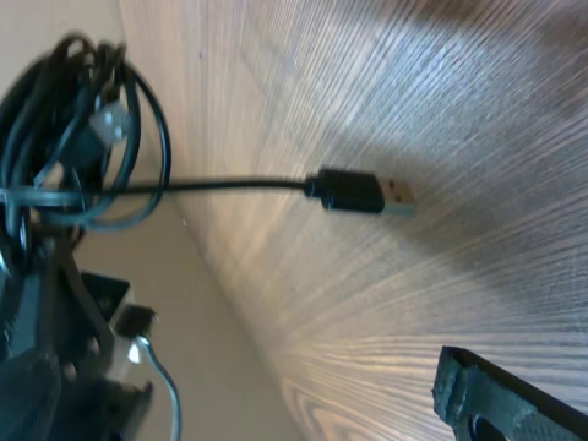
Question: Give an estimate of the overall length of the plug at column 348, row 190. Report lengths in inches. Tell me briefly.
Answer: Maybe 2.0 inches.

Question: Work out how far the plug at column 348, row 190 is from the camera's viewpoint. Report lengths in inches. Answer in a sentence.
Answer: It's about 7.0 inches away.

